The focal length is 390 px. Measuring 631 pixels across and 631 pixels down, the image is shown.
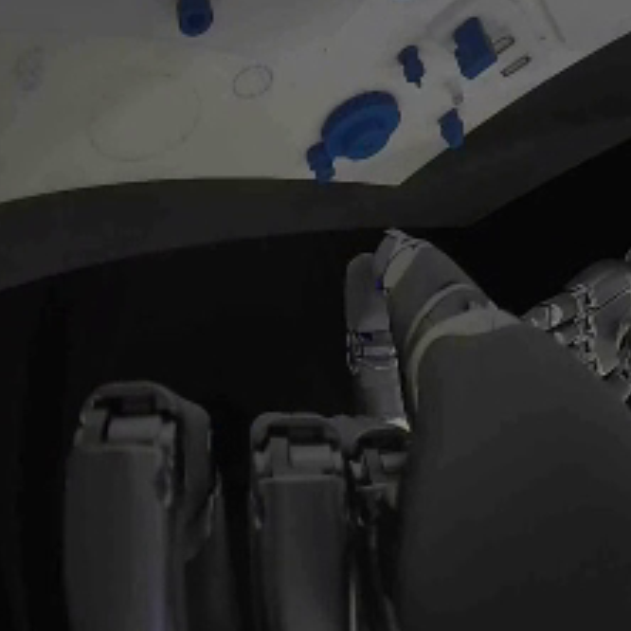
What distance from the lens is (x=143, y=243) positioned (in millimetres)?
335

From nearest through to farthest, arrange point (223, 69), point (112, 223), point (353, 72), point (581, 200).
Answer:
point (223, 69) → point (353, 72) → point (112, 223) → point (581, 200)

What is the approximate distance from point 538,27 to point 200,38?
0.225m

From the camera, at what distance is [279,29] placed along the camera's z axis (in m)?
0.171

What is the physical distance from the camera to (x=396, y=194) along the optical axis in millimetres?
488

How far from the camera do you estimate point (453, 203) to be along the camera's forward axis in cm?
62.5

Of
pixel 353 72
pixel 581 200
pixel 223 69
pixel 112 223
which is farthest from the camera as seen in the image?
pixel 581 200

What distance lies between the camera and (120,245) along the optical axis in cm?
31.8

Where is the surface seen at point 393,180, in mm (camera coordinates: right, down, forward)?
(86, -127, 432)

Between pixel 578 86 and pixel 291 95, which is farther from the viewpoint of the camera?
pixel 578 86

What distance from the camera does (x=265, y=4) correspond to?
15.4 centimetres

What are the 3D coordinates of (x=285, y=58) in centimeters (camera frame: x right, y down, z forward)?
(-2.4, -11.8, 20.9)

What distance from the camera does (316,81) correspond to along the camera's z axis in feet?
0.778

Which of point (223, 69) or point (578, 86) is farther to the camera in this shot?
point (578, 86)

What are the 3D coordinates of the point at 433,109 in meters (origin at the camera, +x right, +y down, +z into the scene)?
(0.095, -0.149, 0.311)

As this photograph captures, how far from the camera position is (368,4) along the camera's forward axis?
186 millimetres

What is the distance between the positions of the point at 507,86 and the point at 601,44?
0.096 m

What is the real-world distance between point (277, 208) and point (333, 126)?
132 mm

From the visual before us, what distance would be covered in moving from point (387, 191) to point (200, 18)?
370 mm

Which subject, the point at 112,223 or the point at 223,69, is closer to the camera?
the point at 223,69

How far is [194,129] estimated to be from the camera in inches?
9.22

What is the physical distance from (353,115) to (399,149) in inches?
4.48

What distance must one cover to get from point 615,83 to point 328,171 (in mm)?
349
